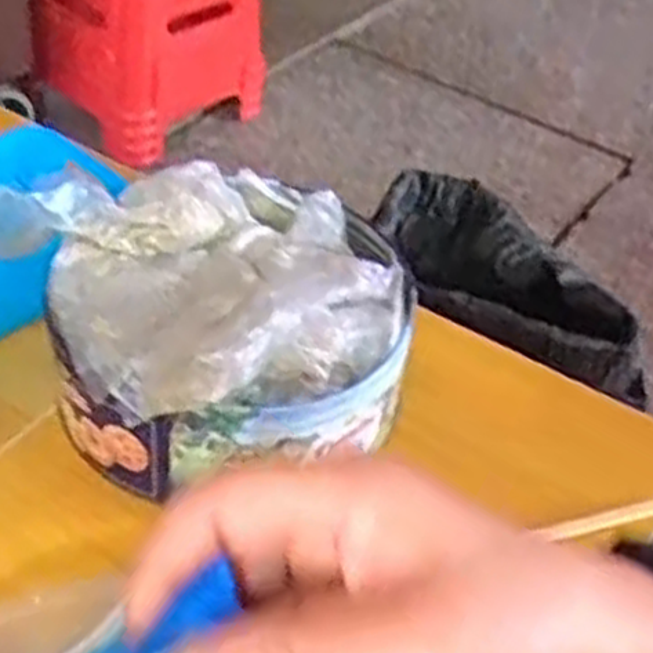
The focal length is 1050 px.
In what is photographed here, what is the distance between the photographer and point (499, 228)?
981mm

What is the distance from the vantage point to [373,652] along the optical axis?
0.25 m

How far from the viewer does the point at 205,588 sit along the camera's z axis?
0.873ft

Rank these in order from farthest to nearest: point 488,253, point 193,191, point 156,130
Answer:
point 156,130
point 488,253
point 193,191

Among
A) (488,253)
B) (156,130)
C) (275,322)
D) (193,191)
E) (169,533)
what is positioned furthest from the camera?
(156,130)

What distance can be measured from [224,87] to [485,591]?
134.2cm

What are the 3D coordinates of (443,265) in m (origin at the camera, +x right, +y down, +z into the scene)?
(0.113, -0.058, 1.004)

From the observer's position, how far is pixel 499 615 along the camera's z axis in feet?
0.86

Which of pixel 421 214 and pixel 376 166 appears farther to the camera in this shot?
pixel 376 166

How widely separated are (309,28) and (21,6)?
0.84 meters

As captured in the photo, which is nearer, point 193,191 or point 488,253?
point 193,191

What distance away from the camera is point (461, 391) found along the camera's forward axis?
57.5 centimetres

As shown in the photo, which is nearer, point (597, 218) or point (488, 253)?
point (488, 253)

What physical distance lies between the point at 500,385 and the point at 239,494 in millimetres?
338

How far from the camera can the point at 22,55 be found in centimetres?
136.1

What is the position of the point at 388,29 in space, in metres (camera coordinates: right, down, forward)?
(0.109, -0.521, 1.819)

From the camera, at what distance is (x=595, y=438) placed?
1.864 feet

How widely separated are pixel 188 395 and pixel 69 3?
1085mm

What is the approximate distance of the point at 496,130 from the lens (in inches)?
63.00

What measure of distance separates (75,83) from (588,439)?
112.0 centimetres

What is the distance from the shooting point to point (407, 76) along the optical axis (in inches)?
67.92

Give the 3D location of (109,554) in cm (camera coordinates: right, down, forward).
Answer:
(-10.3, 10.8, 50.1)

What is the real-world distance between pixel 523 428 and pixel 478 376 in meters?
0.04
